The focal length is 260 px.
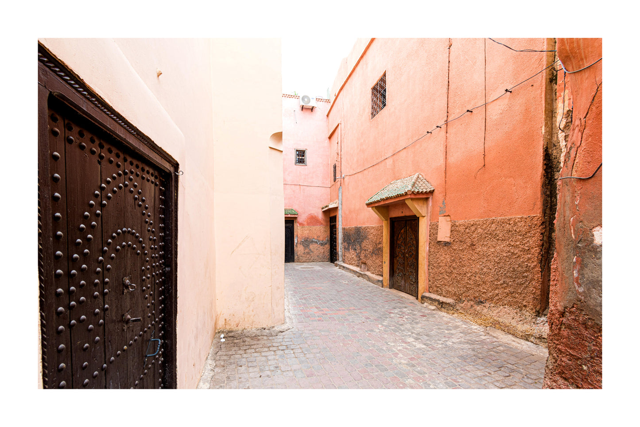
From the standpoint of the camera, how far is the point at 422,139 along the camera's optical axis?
21.6ft

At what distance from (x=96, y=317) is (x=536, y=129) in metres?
5.53

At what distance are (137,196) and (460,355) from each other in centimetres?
427

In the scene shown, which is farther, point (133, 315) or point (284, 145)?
point (284, 145)

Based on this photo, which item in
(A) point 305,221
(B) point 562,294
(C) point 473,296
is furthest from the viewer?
(A) point 305,221

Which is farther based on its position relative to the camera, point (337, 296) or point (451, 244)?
point (337, 296)

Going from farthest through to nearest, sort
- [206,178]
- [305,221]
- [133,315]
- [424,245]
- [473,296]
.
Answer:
[305,221], [424,245], [473,296], [206,178], [133,315]

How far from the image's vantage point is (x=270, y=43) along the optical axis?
4.78m

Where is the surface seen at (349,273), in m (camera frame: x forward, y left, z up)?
(10.78, -1.25, -2.52)

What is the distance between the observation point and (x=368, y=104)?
9805 mm

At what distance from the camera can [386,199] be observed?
7125 mm

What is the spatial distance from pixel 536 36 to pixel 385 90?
674cm

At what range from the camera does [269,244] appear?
4.76m

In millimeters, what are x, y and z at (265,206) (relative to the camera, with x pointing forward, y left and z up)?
(4711, 1006, 127)

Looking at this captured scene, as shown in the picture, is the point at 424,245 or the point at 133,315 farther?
the point at 424,245

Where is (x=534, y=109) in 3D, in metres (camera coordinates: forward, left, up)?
(4.00, -3.36, 1.63)

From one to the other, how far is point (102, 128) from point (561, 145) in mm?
3744

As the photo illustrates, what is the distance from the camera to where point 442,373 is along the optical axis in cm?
310

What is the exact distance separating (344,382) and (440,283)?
3.76 meters

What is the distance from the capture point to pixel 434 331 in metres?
4.42

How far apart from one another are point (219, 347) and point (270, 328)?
991 millimetres

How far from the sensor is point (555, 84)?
12.6 feet

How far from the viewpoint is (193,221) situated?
2.93 meters
